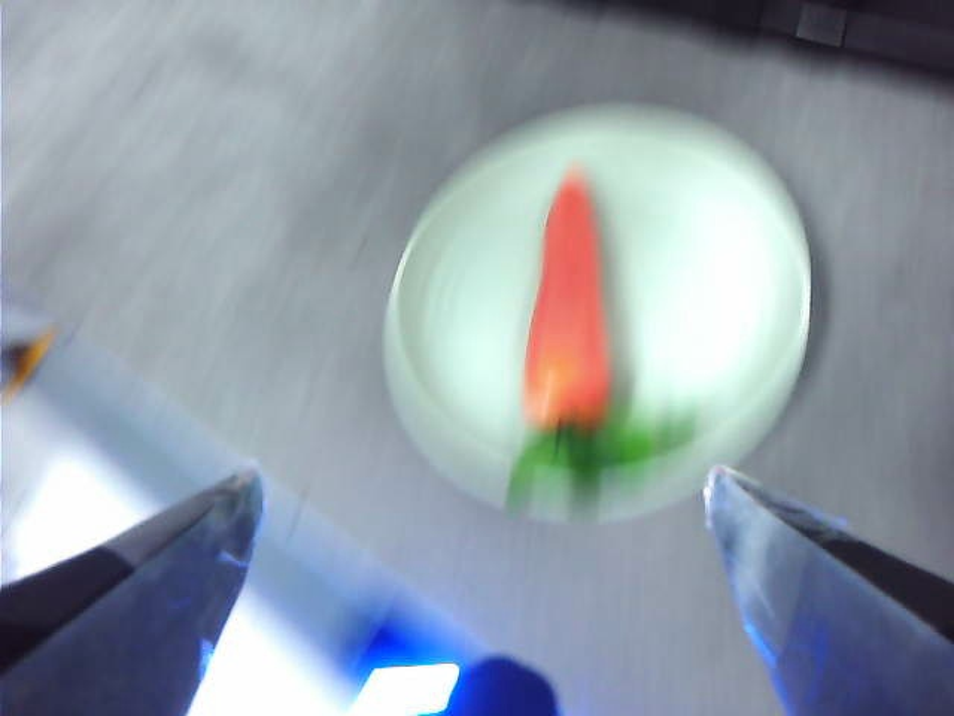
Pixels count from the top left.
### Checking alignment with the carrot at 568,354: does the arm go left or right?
right

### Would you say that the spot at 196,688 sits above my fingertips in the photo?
no

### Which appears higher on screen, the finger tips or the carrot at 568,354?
the carrot at 568,354

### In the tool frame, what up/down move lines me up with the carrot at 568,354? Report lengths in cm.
down 3.3

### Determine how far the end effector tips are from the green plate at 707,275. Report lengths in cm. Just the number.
22.6

